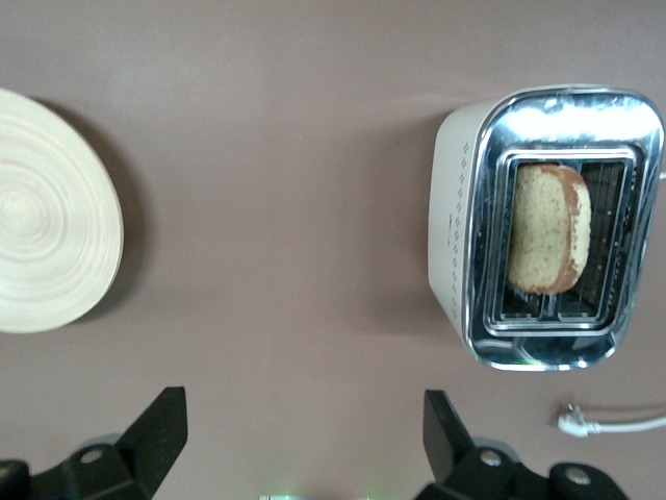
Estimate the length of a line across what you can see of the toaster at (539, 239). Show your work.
True span ≈ 24.8 cm
Endpoints: (528, 370), (554, 87)
Span in the image = √((554 − 528)² + (370 − 87)²) = 284 px
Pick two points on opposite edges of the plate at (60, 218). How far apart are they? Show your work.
True span ≈ 26.2 cm
Endpoints: (61, 119), (61, 325)
Span in the image = 325 − 119 = 206 px
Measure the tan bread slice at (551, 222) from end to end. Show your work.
True span ≈ 10.3 cm
Endpoints: (545, 293), (556, 165)
Span in the image = √((556 − 545)² + (293 − 165)²) = 128 px
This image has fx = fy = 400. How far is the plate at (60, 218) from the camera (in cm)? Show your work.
Distance = focal length × true span / span in the image = 400 × 26.2 / 206 = 50.9 cm
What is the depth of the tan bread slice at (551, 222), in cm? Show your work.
Distance = focal length × true span / span in the image = 400 × 10.3 / 128 = 32.2 cm
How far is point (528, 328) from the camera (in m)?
0.365
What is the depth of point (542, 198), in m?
0.319
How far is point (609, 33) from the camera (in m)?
0.462
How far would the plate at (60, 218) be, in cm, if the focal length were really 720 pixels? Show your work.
Distance = focal length × true span / span in the image = 720 × 26.2 / 206 = 91.6 cm
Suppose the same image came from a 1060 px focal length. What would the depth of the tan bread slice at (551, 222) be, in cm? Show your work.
Distance = focal length × true span / span in the image = 1060 × 10.3 / 128 = 85.3 cm
